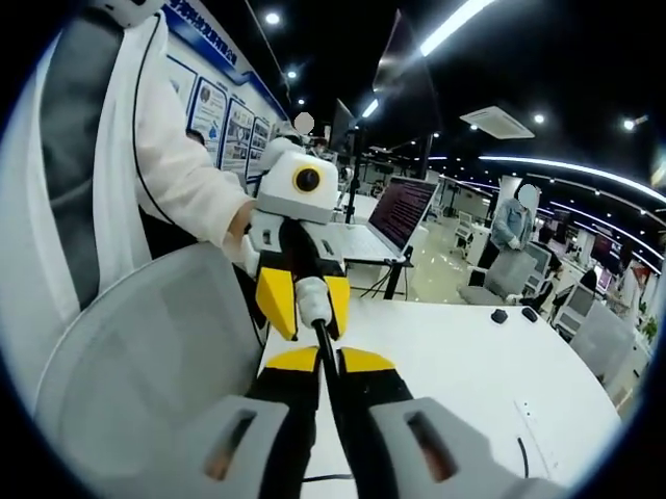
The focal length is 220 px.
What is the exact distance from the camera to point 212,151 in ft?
6.72

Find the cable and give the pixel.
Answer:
(327, 352)

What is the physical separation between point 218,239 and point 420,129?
0.55m

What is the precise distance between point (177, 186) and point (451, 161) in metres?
6.38

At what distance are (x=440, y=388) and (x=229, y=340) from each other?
1.413 feet

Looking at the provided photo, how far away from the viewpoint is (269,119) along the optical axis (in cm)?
350.7

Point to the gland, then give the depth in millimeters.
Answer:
(313, 301), 128 millimeters

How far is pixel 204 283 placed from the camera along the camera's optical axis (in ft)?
0.98

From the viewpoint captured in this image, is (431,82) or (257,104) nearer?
(431,82)

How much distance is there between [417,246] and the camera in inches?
81.87

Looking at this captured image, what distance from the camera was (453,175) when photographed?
5.22 metres

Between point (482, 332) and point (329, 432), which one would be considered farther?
point (482, 332)

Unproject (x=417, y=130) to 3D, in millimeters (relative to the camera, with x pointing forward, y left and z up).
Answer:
(514, -235, 336)

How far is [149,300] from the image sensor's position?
186 millimetres

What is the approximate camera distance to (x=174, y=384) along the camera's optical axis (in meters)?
0.18

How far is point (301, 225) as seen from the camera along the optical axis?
21.2 centimetres

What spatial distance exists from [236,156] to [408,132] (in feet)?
9.41

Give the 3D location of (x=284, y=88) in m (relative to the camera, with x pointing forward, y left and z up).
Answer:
(3.322, 0.946, 3.136)
